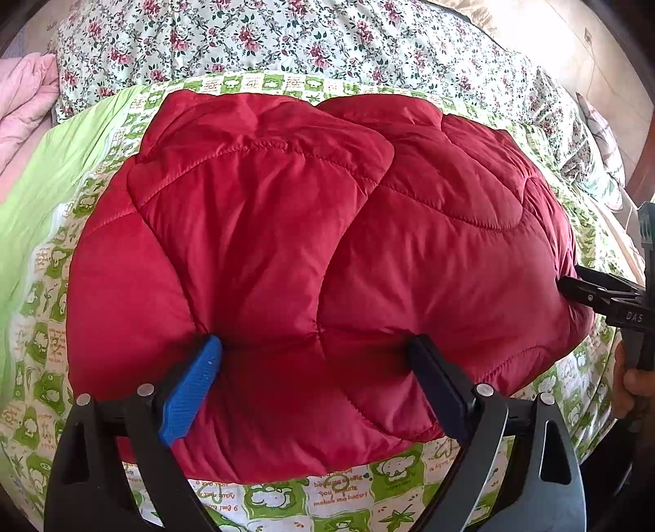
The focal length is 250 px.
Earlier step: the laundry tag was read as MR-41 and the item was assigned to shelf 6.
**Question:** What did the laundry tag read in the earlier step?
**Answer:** The laundry tag read MR-41.

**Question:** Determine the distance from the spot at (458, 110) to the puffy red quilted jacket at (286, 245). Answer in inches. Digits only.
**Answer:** 24

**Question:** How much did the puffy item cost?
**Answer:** Can't tell from the photo.

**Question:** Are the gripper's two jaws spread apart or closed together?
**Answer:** The two jaws are spread apart.

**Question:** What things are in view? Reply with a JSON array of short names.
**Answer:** ["red puffy quilted item", "green and white patterned sheet", "floral fabric", "plain light green cloth", "pink cloth", "black gripper", "part of a hand"]

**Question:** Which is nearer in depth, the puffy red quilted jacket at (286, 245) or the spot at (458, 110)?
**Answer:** puffy red quilted jacket at (286, 245)

